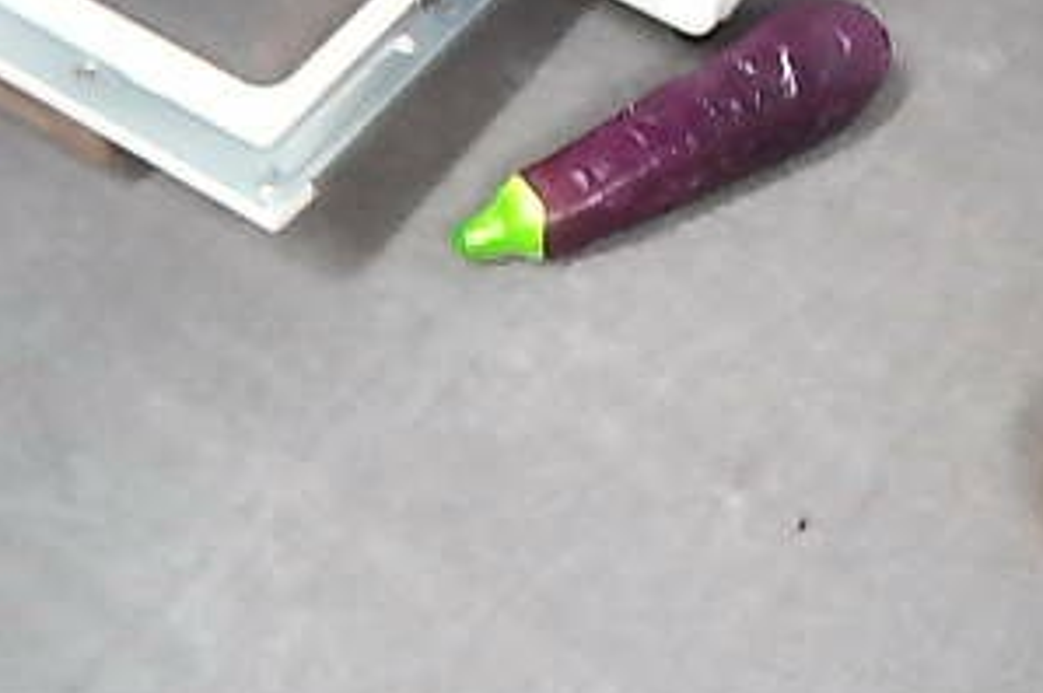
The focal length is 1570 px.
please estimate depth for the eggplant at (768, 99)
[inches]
The depth is 20.8 inches.

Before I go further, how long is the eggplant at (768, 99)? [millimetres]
Roughly 152 millimetres.

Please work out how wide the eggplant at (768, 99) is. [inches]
Approximately 1.5 inches.

